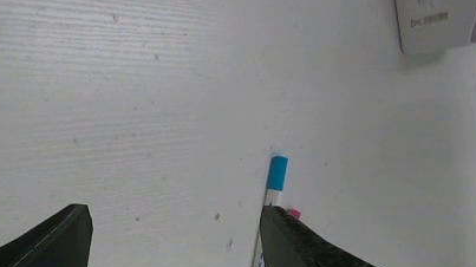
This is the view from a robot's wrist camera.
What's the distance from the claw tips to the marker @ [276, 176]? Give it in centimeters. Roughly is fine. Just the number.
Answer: 27
